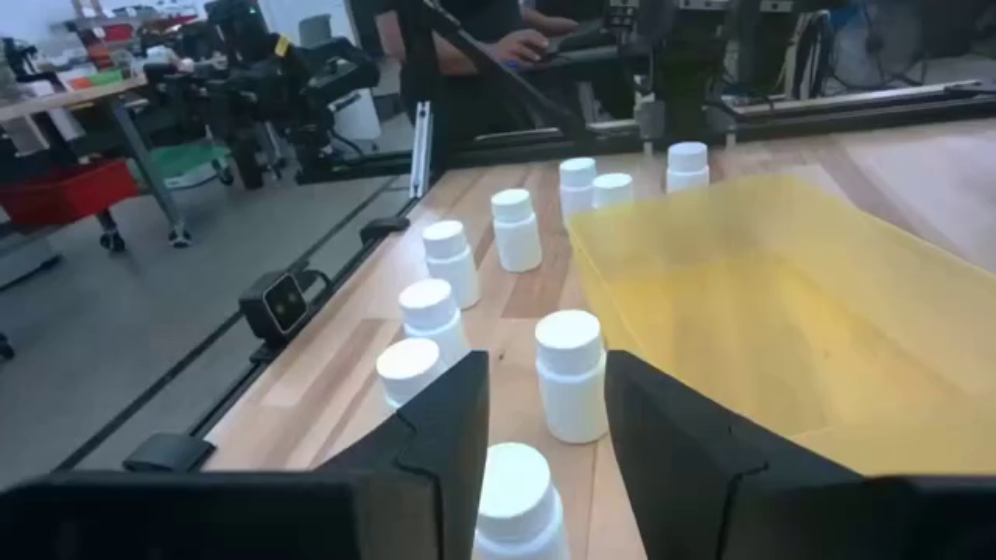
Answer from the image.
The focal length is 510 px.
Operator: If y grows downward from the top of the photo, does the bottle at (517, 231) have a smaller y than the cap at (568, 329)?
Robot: yes
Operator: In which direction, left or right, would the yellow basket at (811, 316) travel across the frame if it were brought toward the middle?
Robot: left
